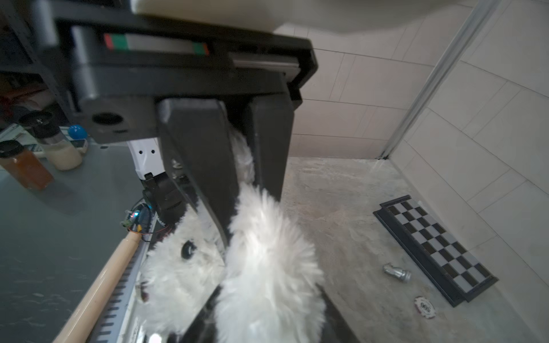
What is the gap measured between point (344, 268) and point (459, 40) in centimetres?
67.5

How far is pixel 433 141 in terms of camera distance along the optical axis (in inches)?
24.73

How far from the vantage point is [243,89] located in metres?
0.069

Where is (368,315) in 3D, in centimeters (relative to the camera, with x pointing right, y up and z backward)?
(20.9, -24.6, -38.7)

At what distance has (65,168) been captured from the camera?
507 millimetres

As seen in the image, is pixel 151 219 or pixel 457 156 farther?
pixel 457 156

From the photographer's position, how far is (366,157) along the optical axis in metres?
0.826

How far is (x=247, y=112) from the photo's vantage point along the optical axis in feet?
0.243

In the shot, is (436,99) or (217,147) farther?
(436,99)

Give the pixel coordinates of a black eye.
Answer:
(187, 250)

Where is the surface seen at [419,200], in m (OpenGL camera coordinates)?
(0.517, -0.049, -0.642)

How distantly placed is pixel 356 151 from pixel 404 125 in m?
0.177

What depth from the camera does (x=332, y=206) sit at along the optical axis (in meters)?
0.563

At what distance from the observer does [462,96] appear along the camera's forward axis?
1.821ft

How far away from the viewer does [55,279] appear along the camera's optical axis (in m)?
0.355

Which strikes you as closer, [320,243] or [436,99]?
[320,243]

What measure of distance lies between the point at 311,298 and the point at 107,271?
0.420m

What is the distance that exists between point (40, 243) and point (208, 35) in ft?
1.869
